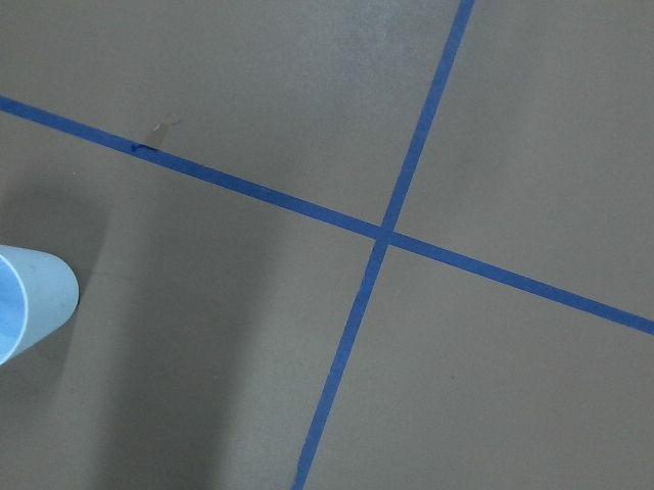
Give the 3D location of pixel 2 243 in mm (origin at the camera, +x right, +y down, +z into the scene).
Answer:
(-232, 0, 336)

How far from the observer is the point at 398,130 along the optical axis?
354 millimetres

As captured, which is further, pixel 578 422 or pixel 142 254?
pixel 578 422

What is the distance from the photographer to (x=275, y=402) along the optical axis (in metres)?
0.351

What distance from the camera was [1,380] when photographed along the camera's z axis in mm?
338

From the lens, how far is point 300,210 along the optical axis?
0.350m

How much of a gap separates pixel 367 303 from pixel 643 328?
0.220 m

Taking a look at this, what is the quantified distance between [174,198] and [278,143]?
0.283 feet

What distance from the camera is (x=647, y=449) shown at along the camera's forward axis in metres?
0.371

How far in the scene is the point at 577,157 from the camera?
0.363 metres

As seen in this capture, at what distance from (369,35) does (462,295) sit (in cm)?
20.8

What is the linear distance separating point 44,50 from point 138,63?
0.067 meters

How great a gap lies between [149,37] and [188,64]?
0.111 feet

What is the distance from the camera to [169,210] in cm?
34.4

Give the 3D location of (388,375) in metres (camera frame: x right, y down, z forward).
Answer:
(0.047, 0.100, 0.356)

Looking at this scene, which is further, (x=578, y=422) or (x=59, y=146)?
(x=578, y=422)

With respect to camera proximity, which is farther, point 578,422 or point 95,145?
point 578,422

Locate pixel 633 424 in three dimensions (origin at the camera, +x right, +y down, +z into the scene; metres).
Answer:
(0.241, 0.143, 0.370)

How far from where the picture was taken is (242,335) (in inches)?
13.73

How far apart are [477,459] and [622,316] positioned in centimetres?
15.9

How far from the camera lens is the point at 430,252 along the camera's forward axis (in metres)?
0.357
